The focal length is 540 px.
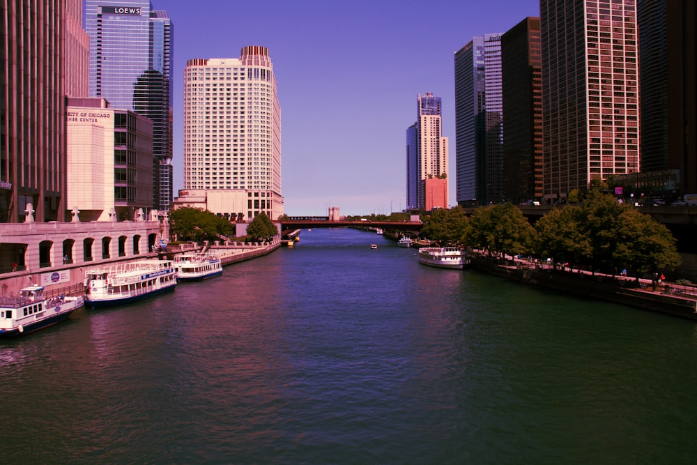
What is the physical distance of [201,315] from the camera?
65.1 metres

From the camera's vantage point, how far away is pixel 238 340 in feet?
170

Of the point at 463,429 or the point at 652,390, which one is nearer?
the point at 463,429

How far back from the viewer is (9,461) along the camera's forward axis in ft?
89.7

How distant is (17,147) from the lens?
78438 millimetres

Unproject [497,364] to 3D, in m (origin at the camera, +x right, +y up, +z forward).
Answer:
(11.99, -10.62, 43.44)

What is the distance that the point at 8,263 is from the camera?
68.4m

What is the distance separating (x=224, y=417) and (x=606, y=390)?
25.6 meters

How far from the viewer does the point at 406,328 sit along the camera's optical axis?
5691cm

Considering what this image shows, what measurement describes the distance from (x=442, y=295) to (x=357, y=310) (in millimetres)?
17888

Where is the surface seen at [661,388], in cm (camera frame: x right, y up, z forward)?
(2152, -1075, 3709)

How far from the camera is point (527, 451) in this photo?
93.7 ft

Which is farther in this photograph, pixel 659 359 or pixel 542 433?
pixel 659 359

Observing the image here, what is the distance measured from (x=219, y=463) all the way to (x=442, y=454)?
37.9 feet

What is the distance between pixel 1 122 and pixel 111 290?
28.8 metres

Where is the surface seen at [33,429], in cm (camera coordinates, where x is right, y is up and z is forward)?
(-1814, -1137, 3106)

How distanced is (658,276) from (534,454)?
57701mm

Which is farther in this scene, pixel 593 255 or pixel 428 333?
pixel 593 255

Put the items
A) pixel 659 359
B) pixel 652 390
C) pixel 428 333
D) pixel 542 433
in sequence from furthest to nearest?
pixel 428 333 → pixel 659 359 → pixel 652 390 → pixel 542 433

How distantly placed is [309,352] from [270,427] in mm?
15770

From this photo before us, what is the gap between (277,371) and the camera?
4166 cm

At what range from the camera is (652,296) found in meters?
61.2

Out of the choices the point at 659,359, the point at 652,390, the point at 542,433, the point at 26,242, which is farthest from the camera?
the point at 26,242
